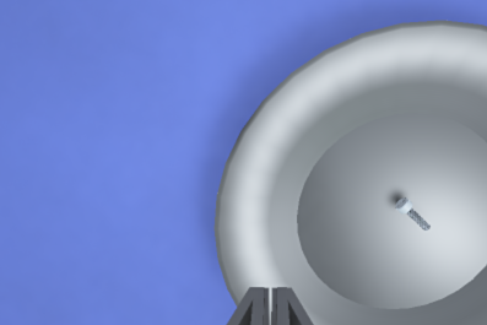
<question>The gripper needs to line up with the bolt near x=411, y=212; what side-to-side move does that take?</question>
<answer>86 millimeters right, roughly.</answer>
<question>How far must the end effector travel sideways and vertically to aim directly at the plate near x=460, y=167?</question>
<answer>The offset is 116 millimeters right and 15 millimeters up.</answer>
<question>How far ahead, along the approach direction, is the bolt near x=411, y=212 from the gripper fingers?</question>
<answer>Around 103 millimeters to go.</answer>
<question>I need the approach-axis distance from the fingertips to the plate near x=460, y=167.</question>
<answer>110 millimeters along the approach axis.</answer>
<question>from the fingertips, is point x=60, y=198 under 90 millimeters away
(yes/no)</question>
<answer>no</answer>
